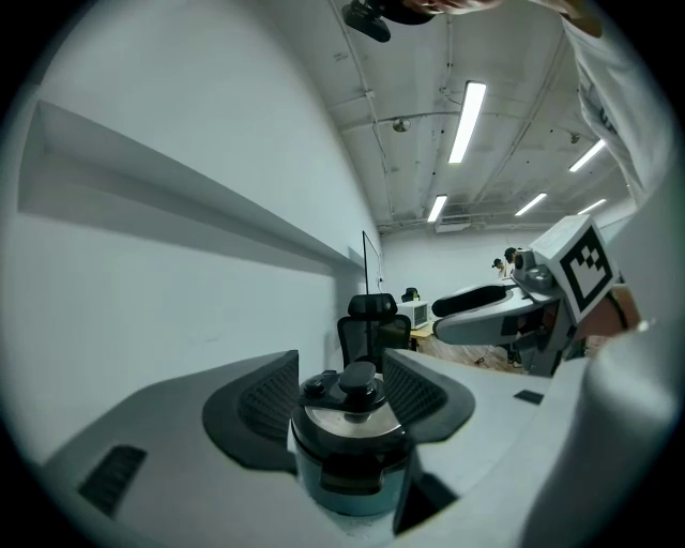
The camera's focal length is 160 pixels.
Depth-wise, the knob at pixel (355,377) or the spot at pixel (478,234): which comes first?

the knob at pixel (355,377)

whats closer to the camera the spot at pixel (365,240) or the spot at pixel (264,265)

the spot at pixel (264,265)

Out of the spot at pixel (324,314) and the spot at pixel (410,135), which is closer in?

the spot at pixel (324,314)

